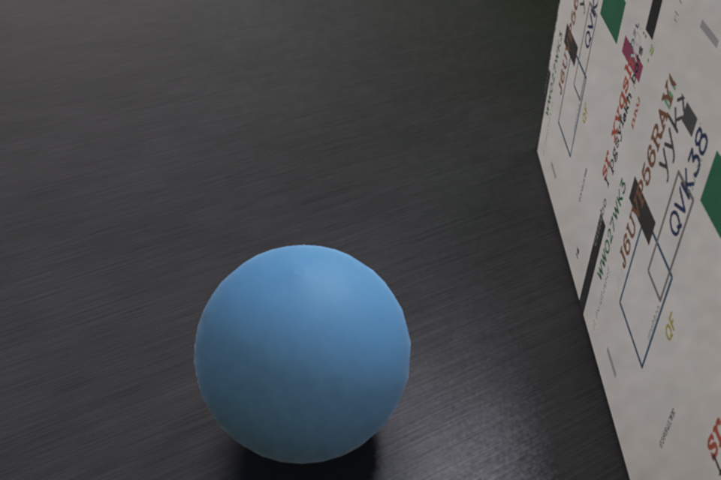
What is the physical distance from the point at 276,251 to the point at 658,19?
0.132 m

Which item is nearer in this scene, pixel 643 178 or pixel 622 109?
pixel 643 178

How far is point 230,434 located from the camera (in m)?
0.233

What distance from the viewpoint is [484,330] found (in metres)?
0.302

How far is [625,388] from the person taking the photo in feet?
0.838

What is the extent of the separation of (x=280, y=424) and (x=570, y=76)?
0.664ft

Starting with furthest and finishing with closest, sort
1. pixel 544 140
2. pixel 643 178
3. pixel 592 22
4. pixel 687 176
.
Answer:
pixel 544 140 → pixel 592 22 → pixel 643 178 → pixel 687 176

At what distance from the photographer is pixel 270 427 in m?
0.219

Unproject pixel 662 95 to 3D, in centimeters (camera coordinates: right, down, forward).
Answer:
(8.7, -4.2, 22.9)

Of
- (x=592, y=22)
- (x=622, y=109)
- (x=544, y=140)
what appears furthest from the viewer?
(x=544, y=140)

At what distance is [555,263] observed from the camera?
0.334 meters

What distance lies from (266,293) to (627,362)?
0.391 feet

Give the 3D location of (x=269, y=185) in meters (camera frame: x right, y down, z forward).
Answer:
(-0.043, -0.026, 0.377)

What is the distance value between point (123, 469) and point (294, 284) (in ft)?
0.289

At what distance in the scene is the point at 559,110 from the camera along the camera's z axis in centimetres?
35.6

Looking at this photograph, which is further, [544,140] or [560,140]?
[544,140]

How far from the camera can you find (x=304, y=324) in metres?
0.216

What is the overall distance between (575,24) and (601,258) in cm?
10.6

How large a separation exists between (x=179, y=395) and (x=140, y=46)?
0.291 meters

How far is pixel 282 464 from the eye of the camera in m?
0.254

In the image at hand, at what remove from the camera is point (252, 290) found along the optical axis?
0.224m

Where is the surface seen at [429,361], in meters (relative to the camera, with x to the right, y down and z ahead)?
(0.025, 0.045, 0.289)

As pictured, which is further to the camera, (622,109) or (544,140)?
(544,140)
